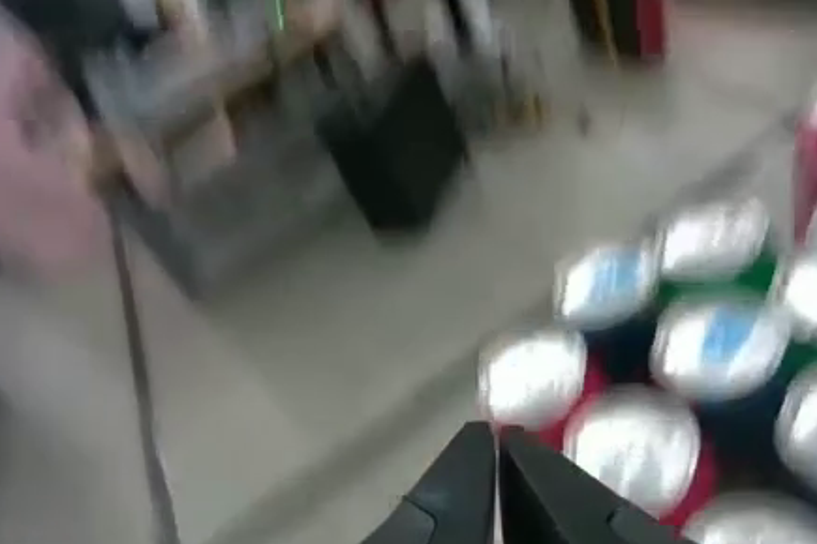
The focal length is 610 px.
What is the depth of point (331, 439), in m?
1.938
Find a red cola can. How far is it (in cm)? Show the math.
Position in the image: (635, 441)
Endpoints: (588, 403), (714, 494)
Size in the image = √((714 - 588)² + (494 - 403)²) = 155 px
Actual size ≈ 6.3 cm
Distance from the camera = focal length · actual size / size in the image = 610 · 6.3 / 155 = 24.8 cm
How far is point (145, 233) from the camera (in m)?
2.614
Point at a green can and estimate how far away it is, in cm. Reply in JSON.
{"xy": [720, 246], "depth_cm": 30.1}
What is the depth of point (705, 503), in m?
0.228
